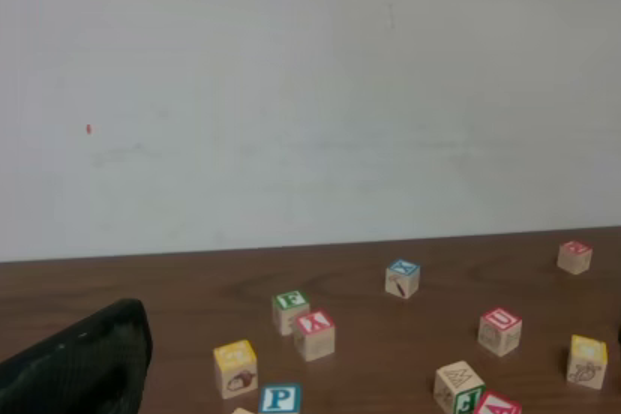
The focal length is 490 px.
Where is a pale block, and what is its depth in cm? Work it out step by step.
Pixel: (312, 324)
Edges: (315, 312), (315, 359)
Span in pixels = 359 - 312 = 47 px
Real span ≈ 4.2 cm
Distance from the camera = focal length × real span / span in pixels = 490 × 4.2 / 47 = 43.8 cm
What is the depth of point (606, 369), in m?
0.46
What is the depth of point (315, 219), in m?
0.67
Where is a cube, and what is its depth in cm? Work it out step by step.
Pixel: (236, 359)
Edges: (233, 342), (239, 394)
Span in pixels = √((239 - 233)² + (394 - 342)²) = 52 px
Real span ≈ 4.2 cm
Distance from the camera = focal length × real span / span in pixels = 490 × 4.2 / 52 = 39.6 cm
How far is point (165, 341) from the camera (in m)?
0.47
